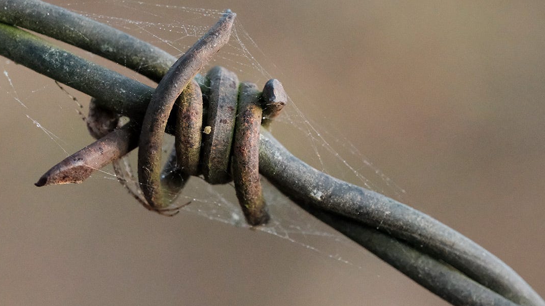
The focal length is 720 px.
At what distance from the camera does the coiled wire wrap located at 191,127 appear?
Estimated at 5.0 centimeters.
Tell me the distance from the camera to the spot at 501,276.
Depth: 5.8 centimeters.
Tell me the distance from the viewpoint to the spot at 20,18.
I'd say 5.4 centimeters.
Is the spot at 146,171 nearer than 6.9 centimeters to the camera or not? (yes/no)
yes
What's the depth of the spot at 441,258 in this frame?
About 5.7 centimeters.
